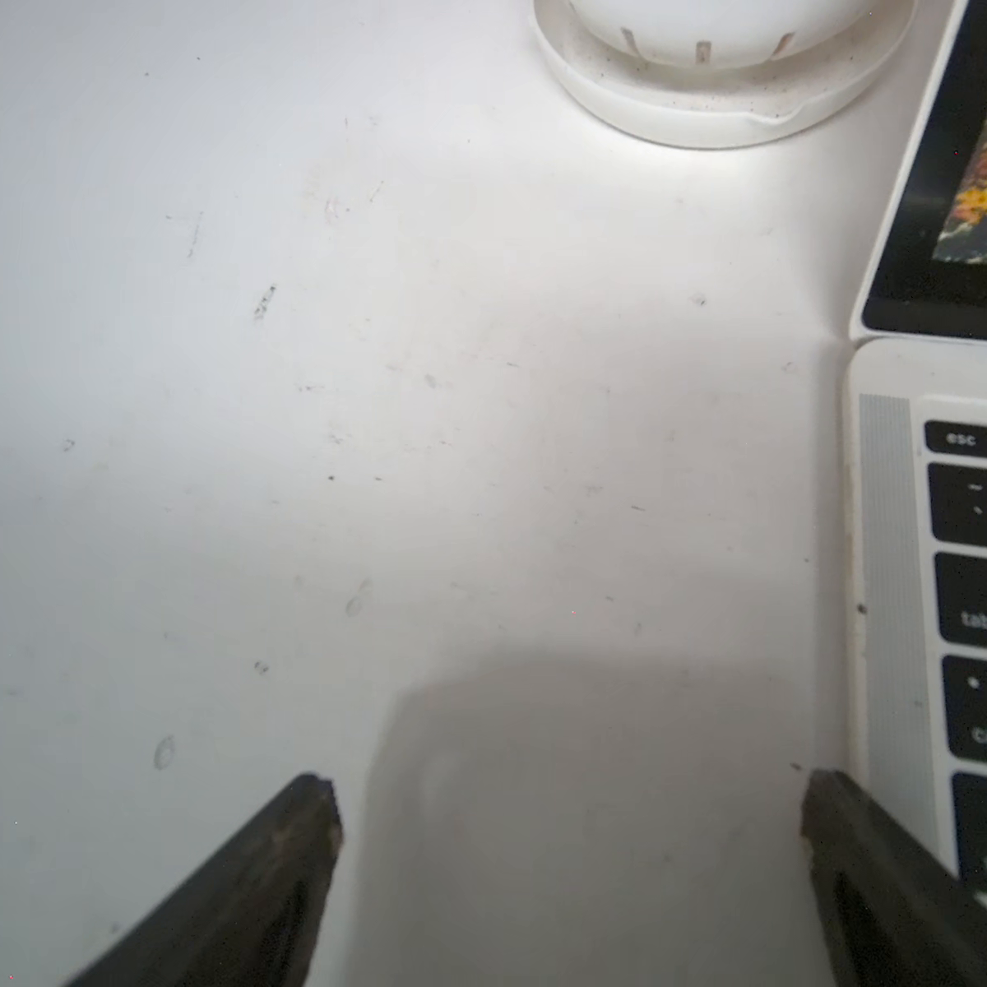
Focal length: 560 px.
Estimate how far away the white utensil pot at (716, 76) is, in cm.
16.1
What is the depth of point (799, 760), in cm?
10.0
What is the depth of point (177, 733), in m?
0.110
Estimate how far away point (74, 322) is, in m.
0.152
